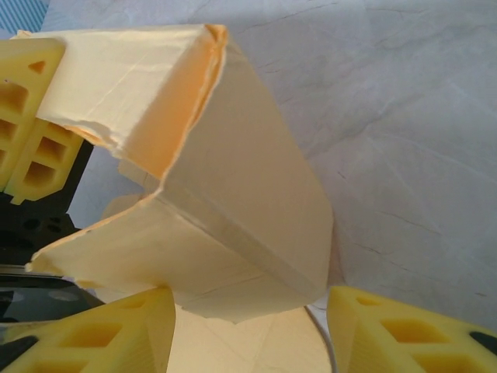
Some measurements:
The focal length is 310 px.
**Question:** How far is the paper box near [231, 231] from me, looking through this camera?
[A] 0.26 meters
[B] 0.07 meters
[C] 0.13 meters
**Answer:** B

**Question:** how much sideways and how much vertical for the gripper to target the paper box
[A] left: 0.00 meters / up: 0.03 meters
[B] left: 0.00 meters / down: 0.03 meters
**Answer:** A

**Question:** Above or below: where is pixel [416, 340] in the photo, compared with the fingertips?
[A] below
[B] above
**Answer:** A

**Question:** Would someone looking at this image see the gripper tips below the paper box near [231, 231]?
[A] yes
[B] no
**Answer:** A

